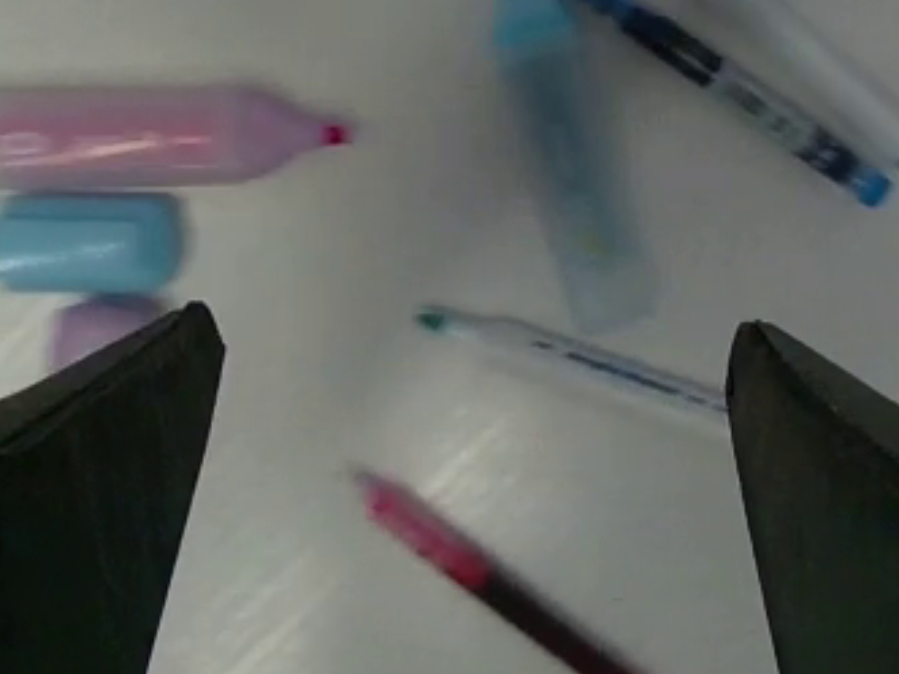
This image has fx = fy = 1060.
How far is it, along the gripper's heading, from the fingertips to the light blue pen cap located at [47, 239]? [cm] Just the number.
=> 7.3
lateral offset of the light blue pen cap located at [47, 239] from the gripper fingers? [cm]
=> left by 10.6
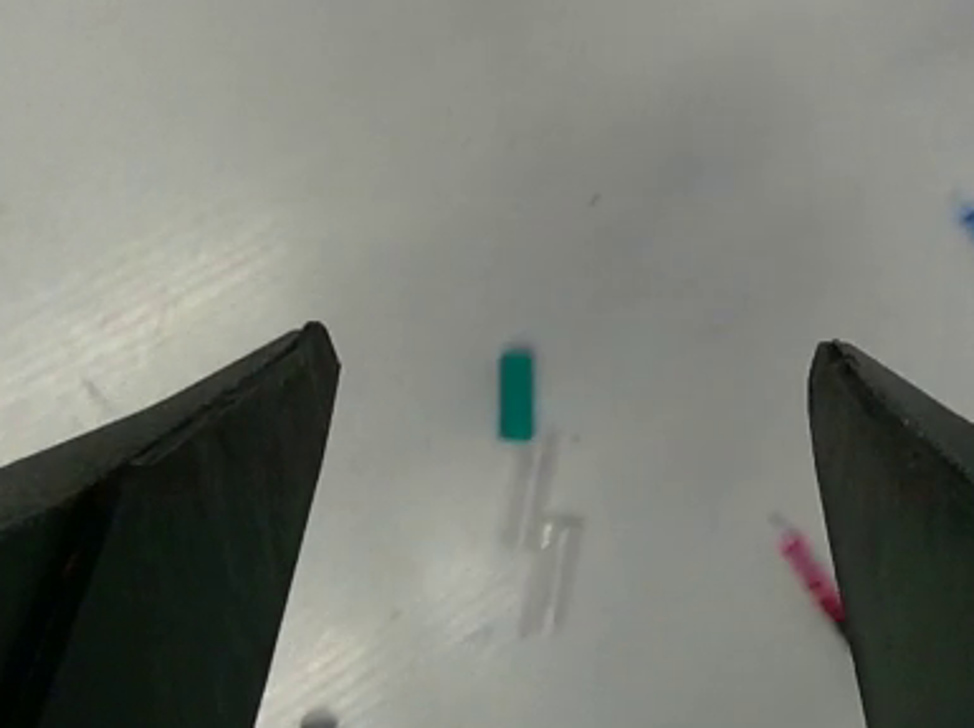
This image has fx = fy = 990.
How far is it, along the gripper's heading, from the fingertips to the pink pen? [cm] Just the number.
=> 7.1
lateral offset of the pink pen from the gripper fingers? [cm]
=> right by 7.7
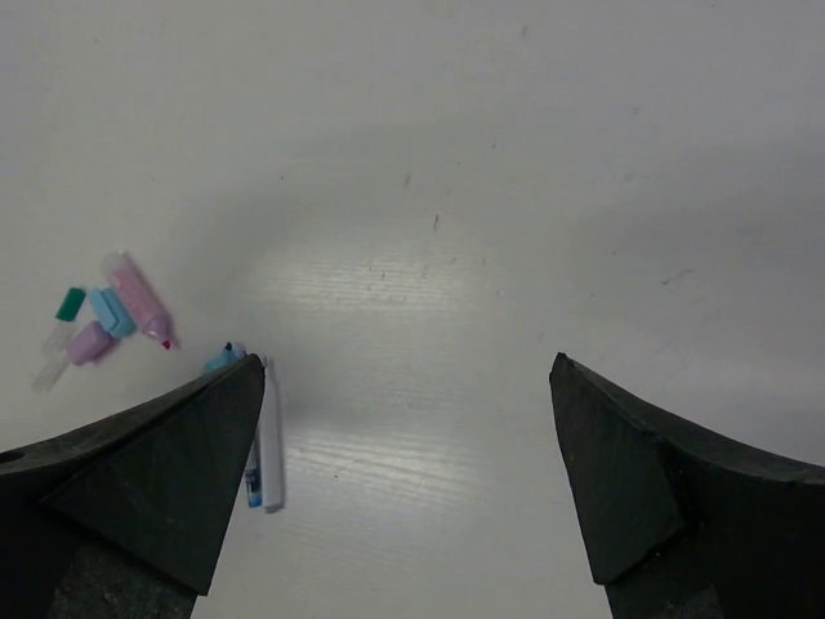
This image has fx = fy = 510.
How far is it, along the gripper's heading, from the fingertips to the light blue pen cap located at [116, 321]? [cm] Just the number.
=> 17.3
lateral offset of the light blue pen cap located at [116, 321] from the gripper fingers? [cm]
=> left by 24.9
